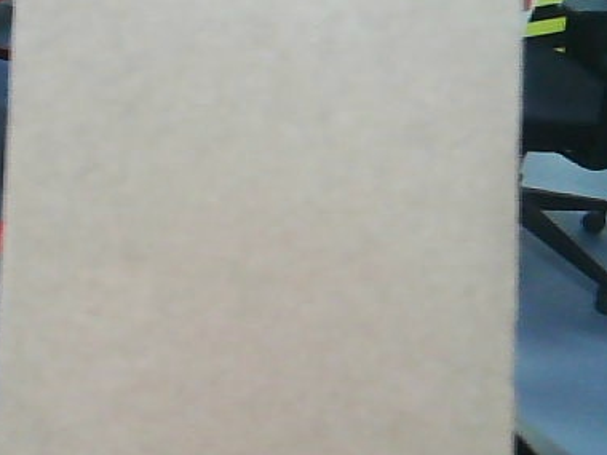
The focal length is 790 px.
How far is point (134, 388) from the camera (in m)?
0.073
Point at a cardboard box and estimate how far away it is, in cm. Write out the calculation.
Location: (253, 261)
Edge pixels: (0, 271), (517, 284)
Size in the image = sqrt((517 - 0)**2 + (284 - 271)**2) = 517 px
Real size ~ 4.9 cm
Distance = focal length * real size / size in the image = 790 * 4.9 / 517 = 7.5 cm
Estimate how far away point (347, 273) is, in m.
0.074
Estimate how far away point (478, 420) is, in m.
0.074
